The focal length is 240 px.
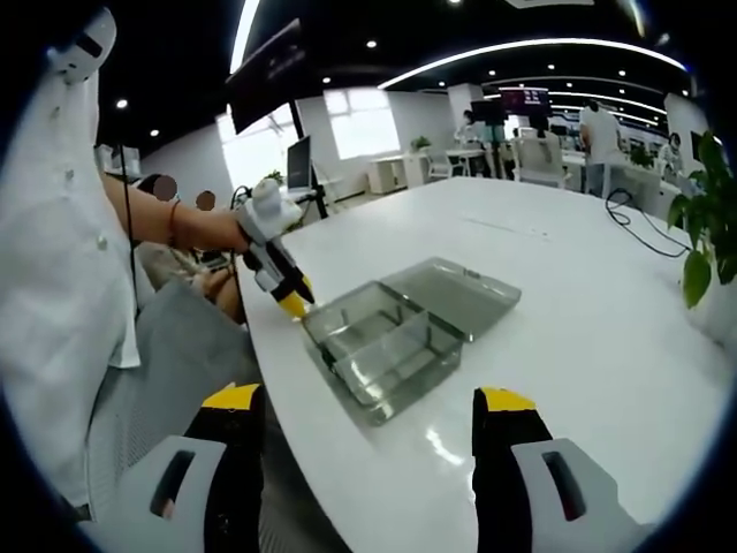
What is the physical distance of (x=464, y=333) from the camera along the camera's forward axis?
216 mm

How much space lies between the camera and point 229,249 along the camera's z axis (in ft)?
0.972

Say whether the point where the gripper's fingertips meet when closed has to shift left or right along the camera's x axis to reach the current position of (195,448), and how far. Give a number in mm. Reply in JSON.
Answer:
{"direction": "left", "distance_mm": 85}

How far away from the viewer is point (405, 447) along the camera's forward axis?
17.3cm

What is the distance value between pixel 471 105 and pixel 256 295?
404.4cm

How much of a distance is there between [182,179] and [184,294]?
16.352ft

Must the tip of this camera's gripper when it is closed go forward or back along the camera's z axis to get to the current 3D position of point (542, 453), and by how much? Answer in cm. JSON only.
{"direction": "back", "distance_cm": 6.1}

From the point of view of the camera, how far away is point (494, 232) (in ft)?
1.646

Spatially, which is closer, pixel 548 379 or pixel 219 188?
pixel 548 379

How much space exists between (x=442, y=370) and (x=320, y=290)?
28.3cm

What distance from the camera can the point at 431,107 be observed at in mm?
4957

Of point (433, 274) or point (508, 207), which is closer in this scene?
point (433, 274)

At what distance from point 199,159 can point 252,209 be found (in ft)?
16.343

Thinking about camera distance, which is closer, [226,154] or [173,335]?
[173,335]

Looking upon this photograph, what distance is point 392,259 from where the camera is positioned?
483 mm

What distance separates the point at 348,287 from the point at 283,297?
0.136 m

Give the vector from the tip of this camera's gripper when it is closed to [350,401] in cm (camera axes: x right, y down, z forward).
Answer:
(-2.4, 6.0, 10.3)

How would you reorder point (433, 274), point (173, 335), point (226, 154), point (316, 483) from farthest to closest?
point (226, 154) → point (433, 274) → point (173, 335) → point (316, 483)

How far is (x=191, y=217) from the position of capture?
0.267 metres

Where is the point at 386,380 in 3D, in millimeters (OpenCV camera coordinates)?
(17, 103, 241)

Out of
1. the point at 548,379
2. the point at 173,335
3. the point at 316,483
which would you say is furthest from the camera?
the point at 173,335

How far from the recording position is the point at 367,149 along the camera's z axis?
4.781 metres

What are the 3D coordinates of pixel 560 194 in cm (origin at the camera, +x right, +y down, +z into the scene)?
(75.1, -34.8, 69.7)

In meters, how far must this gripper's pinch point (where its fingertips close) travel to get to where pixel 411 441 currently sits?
0.098

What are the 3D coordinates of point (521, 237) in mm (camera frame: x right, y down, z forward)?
(329, -96, 451)

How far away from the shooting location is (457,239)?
0.508m

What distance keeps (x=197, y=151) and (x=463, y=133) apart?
501.8 centimetres
